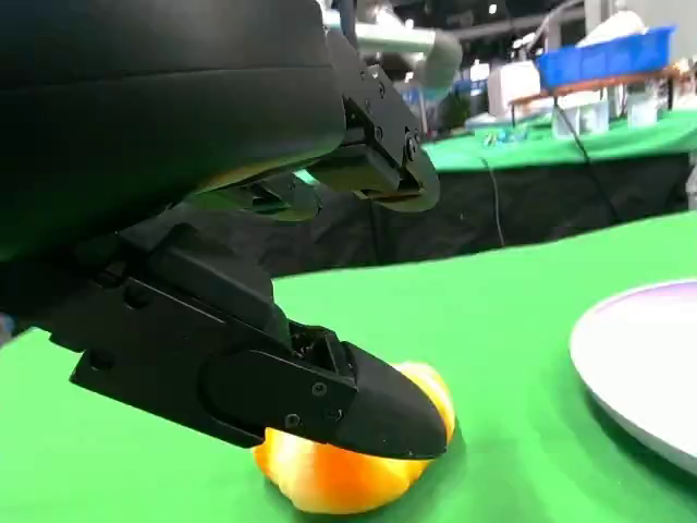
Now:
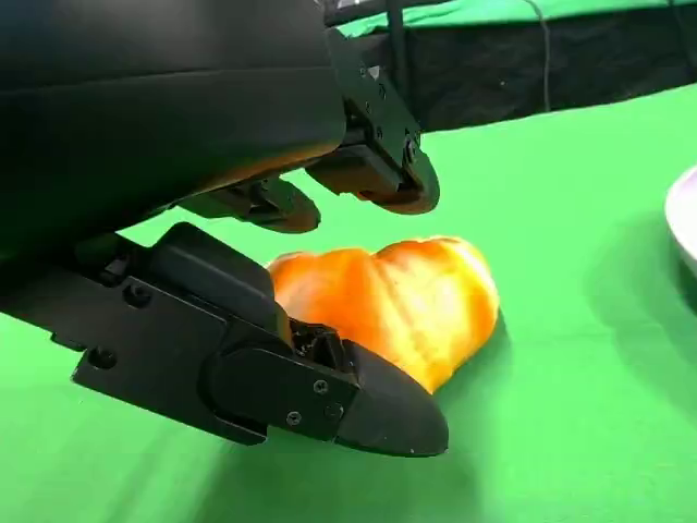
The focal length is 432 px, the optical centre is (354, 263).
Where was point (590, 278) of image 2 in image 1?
[525, 394]
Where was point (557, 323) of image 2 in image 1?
[499, 431]
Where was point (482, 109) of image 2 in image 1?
[445, 238]
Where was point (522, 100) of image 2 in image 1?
[478, 231]
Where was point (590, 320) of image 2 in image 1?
[524, 429]
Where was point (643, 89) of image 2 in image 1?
[577, 223]
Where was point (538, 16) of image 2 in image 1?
[486, 167]
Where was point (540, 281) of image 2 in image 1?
[488, 397]
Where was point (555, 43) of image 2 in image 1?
[502, 187]
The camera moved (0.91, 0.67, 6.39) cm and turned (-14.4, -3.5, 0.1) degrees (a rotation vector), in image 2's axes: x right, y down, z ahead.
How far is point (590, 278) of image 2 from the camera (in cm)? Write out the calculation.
Same point in image 1: (525, 394)
Lens distortion: small
Without the rotation = (525, 394) rotated by (14.4, 3.5, -0.1) degrees = (548, 283)
Shift in x = 548 − 590 = -42 px
Pixels from centre = 548 − 354 = 194 px
Depth = (focal length × move right − pixels from centre × move ahead) / shift = (432 × 0.91 − 194 × 6.39) / (-42) = (393.12 − 1239.66) / (-42) = -846.54 / (-42) = 20.2 cm
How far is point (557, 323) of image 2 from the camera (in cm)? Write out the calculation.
Same point in image 1: (499, 431)
Lens distortion: small
Without the rotation = (499, 431) rotated by (14.4, 3.5, -0.1) degrees = (519, 317)
Shift in x = 519 − 557 = -38 px
Pixels from centre = 519 − 354 = 165 px
Depth = (focal length × move right − pixels from centre × move ahead) / shift = (432 × 0.91 − 165 × 6.39) / (-38) = (393.12 − 1054.35) / (-38) = -661.23 / (-38) = 17.4 cm
